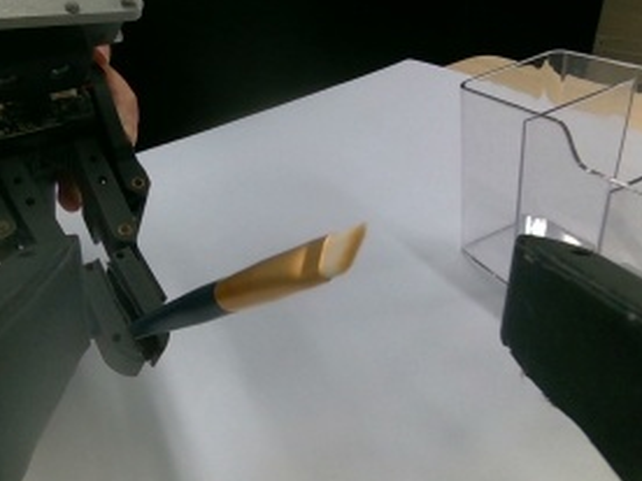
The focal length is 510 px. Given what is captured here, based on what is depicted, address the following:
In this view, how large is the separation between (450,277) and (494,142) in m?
0.082

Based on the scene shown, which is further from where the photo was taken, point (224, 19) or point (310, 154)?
point (224, 19)

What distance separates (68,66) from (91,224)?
0.218 feet

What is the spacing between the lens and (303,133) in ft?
1.557

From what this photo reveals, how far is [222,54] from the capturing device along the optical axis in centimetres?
111.7

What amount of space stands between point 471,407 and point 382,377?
0.039 m

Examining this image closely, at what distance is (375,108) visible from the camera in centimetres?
49.9

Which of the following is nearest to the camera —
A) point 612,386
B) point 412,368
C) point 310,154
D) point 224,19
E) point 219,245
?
point 612,386

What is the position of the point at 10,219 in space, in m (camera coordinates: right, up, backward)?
(-0.110, 0.007, -0.165)

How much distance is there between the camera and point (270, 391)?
24.2 centimetres

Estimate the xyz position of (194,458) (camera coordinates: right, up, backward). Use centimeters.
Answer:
(-5.5, -9.5, -21.7)

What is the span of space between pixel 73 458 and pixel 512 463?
18.8 centimetres

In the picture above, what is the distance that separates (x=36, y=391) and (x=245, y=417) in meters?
0.171

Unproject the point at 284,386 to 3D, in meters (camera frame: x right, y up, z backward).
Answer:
(-0.018, -0.070, -0.243)

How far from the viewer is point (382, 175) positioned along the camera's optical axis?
1.288 ft

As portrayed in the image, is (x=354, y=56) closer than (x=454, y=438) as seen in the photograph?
No

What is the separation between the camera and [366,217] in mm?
349

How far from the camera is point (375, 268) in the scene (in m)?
0.305

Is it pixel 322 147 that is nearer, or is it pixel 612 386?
pixel 612 386

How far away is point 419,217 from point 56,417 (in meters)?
0.244

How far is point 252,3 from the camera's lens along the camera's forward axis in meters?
1.085

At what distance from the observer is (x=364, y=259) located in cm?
31.3

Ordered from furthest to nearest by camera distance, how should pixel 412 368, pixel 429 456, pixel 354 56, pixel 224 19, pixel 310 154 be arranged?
pixel 354 56 → pixel 224 19 → pixel 310 154 → pixel 412 368 → pixel 429 456
